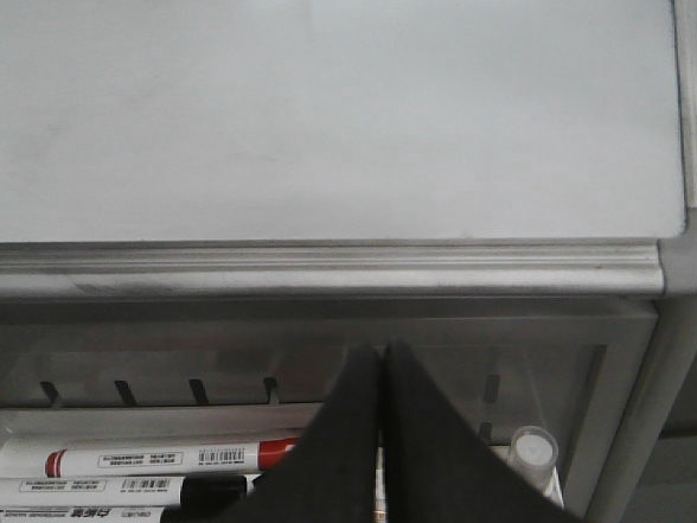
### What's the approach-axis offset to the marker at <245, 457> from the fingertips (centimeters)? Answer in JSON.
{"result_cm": 14.7}

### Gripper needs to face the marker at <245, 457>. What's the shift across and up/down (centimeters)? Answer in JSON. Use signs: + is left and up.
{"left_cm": 7.1, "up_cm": -15.0}

